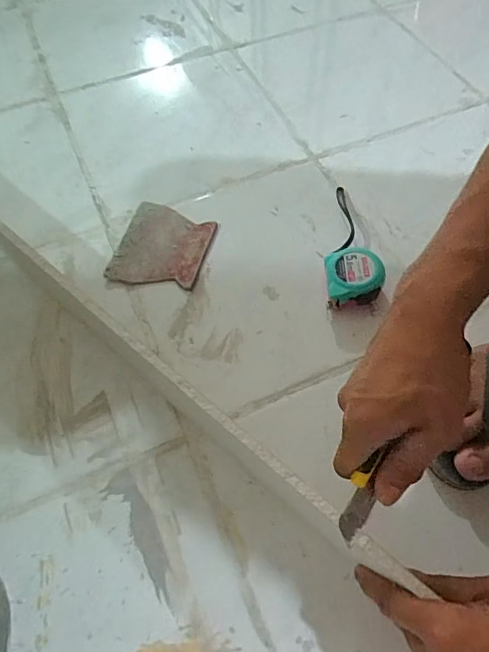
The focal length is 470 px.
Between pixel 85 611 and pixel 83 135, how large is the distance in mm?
607

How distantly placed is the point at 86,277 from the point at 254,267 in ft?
0.66

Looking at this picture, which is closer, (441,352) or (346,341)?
(441,352)

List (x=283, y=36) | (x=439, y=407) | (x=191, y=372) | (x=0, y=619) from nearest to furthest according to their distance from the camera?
(x=439, y=407), (x=0, y=619), (x=191, y=372), (x=283, y=36)

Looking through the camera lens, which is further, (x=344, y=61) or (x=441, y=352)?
(x=344, y=61)

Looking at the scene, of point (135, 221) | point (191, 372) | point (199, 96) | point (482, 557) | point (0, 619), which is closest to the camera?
point (0, 619)

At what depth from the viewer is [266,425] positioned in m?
0.47

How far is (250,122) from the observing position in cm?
69.6

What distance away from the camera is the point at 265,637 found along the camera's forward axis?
0.38 meters

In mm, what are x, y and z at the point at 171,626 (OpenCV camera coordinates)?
(-60, 247, 387)

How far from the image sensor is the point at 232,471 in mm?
448

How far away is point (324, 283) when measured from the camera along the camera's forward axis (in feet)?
1.81

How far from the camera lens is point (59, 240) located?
59.6cm

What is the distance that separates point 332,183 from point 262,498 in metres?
0.42

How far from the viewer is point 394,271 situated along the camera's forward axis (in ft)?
1.83

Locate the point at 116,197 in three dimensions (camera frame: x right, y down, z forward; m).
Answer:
(-0.172, -0.174, 0.631)

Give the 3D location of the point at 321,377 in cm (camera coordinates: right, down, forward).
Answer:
(8.1, 5.5, 49.3)

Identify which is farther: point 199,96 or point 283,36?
point 283,36

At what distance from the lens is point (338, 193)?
61.7 cm

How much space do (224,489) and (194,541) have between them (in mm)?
51

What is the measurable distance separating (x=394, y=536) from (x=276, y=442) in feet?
0.44

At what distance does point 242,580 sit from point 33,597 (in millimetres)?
177

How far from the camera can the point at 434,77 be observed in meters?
0.75
